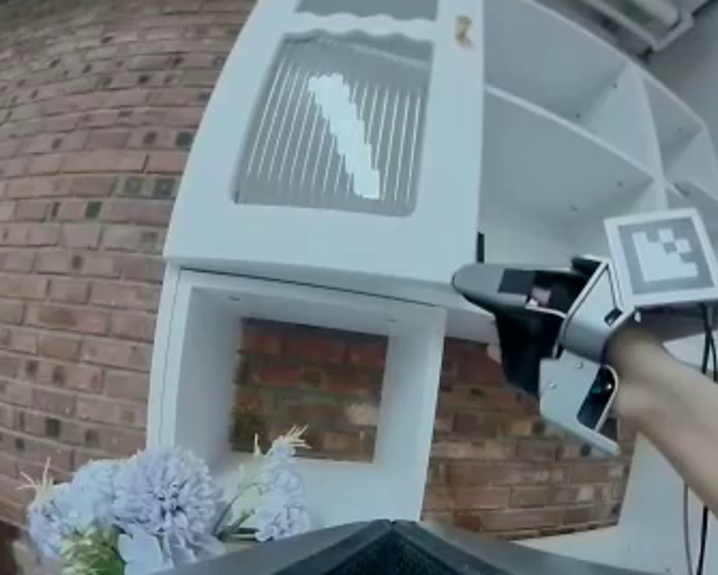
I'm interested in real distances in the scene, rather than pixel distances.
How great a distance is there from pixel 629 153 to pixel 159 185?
94.5cm

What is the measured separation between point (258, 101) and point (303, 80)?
0.060 meters

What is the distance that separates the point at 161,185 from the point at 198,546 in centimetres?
70.0

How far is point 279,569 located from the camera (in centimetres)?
6.0

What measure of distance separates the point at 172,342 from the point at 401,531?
295 millimetres

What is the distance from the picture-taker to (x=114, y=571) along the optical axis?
11.4cm

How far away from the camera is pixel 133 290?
1.934 feet

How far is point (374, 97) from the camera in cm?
36.8

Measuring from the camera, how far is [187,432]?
31.2 cm

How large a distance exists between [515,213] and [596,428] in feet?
1.899

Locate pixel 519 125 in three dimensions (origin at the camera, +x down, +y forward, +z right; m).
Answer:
(-0.259, 0.461, 0.238)

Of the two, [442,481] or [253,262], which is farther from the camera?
[442,481]

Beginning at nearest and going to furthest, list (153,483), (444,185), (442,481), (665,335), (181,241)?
(153,483)
(665,335)
(181,241)
(444,185)
(442,481)

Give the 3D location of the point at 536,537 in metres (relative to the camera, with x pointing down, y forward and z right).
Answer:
(0.595, 0.569, 0.442)

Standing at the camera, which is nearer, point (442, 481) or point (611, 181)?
point (611, 181)

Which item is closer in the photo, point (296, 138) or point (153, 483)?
point (153, 483)

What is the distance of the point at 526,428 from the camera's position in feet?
2.065

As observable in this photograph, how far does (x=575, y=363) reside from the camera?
0.597 feet

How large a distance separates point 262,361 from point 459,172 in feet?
1.507

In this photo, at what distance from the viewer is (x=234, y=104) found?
0.343 metres

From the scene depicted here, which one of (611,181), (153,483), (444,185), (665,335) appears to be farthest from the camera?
(611,181)

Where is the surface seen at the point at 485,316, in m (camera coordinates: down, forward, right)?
(0.030, 0.364, 0.148)

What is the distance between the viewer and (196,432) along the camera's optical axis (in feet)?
1.113
